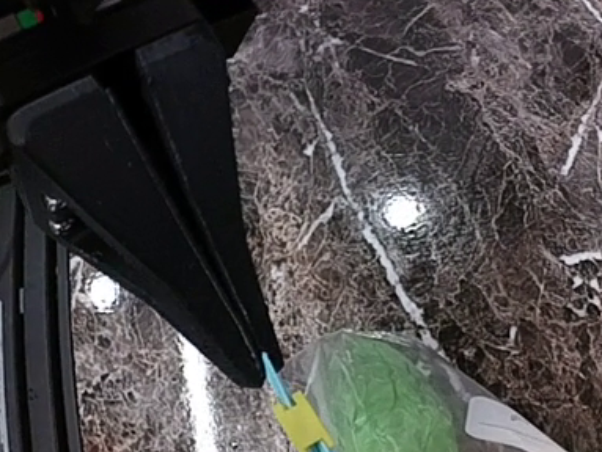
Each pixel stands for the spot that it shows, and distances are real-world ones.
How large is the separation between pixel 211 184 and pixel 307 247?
20.5 centimetres

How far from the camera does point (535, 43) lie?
335 millimetres

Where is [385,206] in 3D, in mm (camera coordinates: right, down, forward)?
(49, -11, 312)

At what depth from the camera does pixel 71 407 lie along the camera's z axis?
0.30 metres

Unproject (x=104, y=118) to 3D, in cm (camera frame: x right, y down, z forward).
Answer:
(-3.7, -2.0, 9.4)

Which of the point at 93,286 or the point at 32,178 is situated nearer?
the point at 32,178

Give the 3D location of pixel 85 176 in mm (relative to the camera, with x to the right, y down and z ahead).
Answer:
(-40, -9, 95)

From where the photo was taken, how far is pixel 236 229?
11.4cm

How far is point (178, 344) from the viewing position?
303mm

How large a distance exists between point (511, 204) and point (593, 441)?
5.62 inches

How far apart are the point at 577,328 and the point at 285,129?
21.5 cm

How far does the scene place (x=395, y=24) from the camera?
0.36 m

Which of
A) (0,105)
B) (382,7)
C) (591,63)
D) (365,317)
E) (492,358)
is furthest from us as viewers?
(382,7)

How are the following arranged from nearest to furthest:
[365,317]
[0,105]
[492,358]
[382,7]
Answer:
[0,105] → [492,358] → [365,317] → [382,7]

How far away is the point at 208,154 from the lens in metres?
0.11

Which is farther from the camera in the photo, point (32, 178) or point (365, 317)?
point (365, 317)

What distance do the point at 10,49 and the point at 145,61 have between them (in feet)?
0.09

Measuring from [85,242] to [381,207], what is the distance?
0.21 m

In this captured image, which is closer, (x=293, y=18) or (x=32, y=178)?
(x=32, y=178)

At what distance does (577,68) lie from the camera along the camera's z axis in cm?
32.2

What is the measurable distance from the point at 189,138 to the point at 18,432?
0.29 m

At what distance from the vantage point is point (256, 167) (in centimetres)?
33.8

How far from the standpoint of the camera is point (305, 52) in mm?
365
